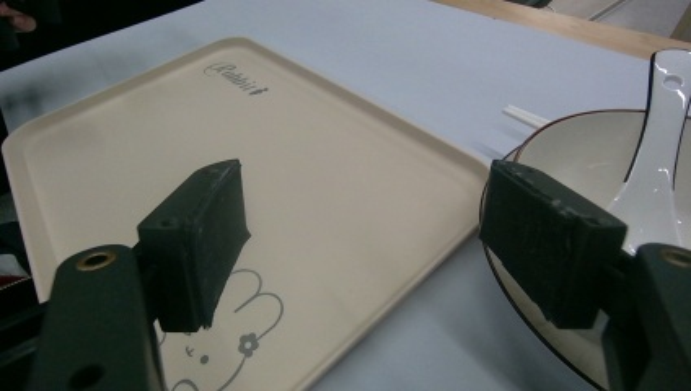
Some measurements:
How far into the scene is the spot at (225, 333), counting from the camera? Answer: about 0.187 meters
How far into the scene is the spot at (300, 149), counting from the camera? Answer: about 0.286 meters
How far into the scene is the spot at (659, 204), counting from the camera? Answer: about 0.160 meters
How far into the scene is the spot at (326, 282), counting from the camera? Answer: about 0.200 meters
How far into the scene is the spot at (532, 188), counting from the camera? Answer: about 0.087 meters
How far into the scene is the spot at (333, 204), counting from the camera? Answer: about 0.240 meters
